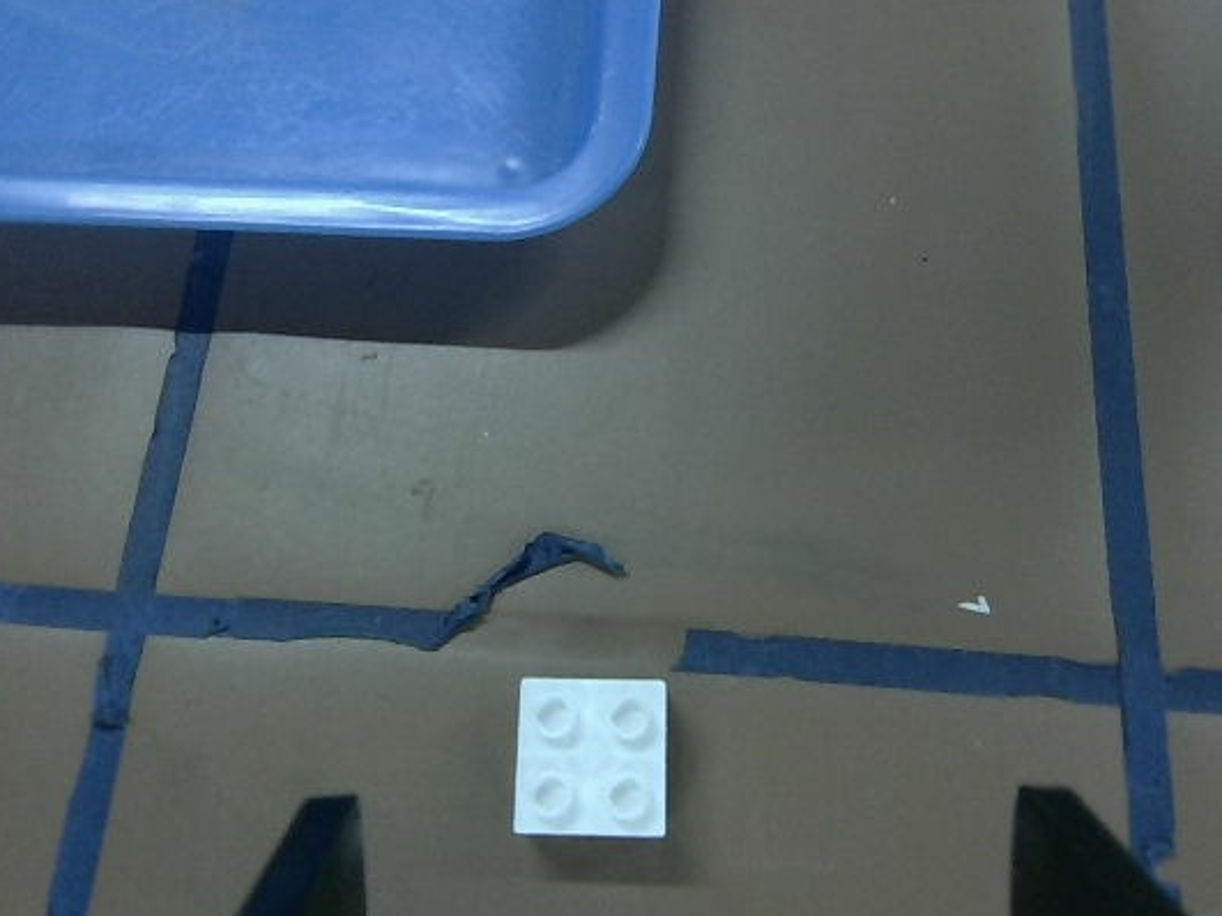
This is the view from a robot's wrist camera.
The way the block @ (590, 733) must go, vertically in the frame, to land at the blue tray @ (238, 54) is up.
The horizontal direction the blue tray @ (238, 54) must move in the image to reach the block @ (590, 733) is right.
